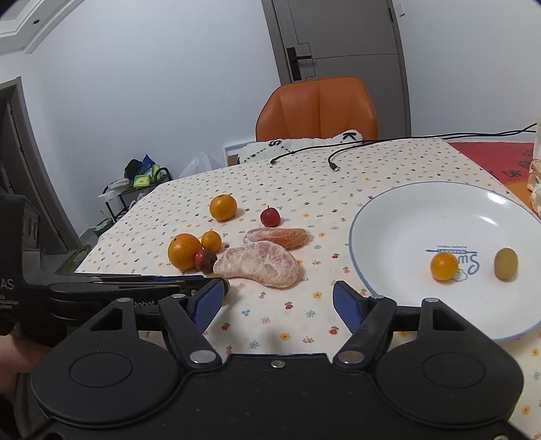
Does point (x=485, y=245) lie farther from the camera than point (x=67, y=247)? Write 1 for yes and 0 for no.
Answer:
0
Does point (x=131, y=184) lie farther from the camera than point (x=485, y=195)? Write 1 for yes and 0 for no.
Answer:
1
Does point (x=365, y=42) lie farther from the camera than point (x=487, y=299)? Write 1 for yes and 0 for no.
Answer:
1
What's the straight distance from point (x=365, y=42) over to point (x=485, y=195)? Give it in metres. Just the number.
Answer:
1.65
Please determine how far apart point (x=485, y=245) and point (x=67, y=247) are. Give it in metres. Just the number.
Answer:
3.30
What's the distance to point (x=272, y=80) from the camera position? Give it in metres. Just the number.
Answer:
1.51
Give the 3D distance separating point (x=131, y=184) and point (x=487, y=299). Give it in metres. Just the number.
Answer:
2.15
